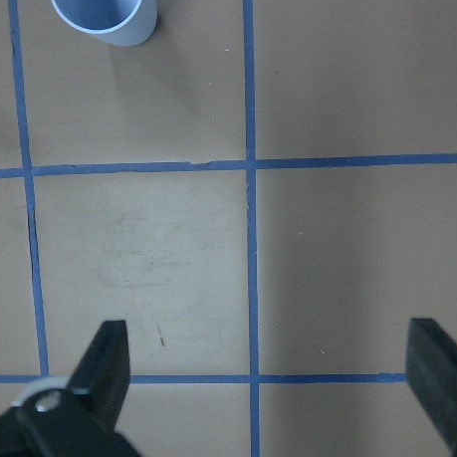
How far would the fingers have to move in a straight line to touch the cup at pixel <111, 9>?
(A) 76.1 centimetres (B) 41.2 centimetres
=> B
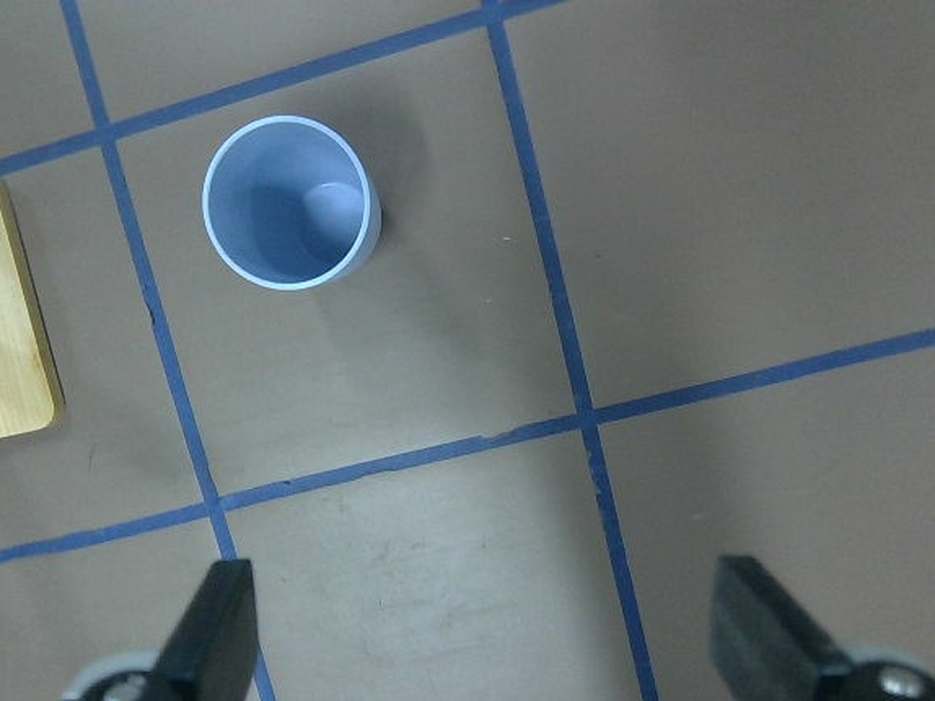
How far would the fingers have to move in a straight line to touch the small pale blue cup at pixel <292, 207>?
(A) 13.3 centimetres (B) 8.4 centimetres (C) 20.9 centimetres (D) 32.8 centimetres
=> D
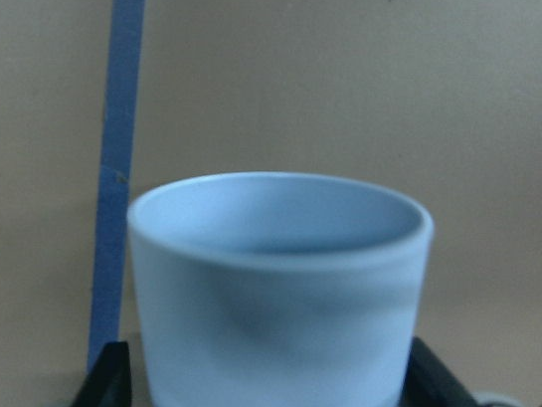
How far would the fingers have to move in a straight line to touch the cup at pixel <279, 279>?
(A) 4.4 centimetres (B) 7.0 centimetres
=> A
